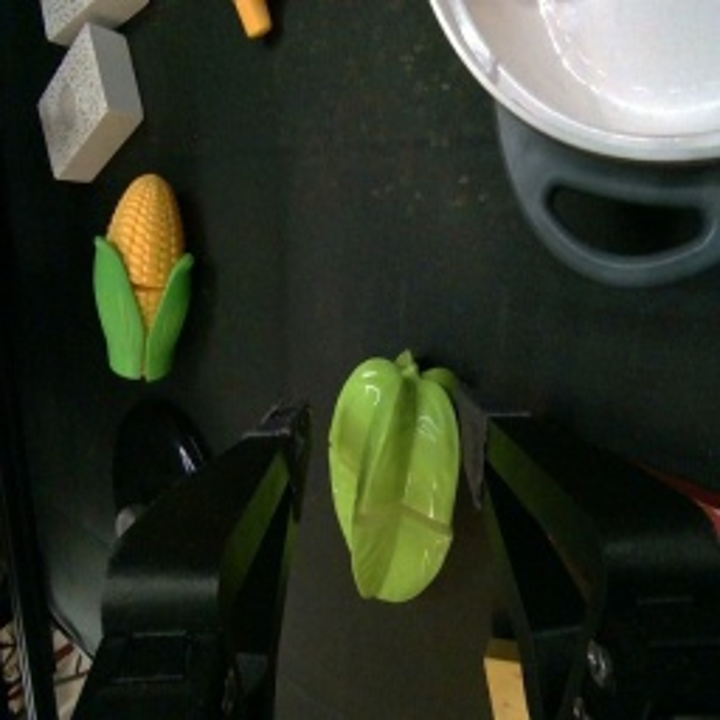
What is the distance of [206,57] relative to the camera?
20.9cm

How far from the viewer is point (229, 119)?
8.12 inches

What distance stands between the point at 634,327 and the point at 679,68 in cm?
5.1

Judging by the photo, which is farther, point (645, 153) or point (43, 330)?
point (43, 330)

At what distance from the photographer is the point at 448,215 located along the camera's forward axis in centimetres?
15.3

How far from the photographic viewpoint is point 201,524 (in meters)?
0.079

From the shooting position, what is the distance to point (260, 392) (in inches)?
8.70

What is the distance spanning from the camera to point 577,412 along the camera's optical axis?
0.138 meters

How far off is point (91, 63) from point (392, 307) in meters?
0.186

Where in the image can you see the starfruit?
(400,473)

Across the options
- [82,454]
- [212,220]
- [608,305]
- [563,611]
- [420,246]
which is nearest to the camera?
[563,611]

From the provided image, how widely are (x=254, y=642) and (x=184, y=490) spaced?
0.110ft

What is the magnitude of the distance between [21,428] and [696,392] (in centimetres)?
50.5

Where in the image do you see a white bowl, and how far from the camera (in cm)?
[645, 71], 11.5 cm

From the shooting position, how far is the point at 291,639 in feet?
0.772

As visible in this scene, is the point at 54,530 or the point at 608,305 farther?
the point at 54,530

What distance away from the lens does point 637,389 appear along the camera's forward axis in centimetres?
12.8

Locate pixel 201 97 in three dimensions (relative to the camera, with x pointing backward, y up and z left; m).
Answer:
(-0.214, 0.097, 0.077)

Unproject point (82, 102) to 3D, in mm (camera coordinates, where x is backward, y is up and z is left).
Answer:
(-232, 103, 147)
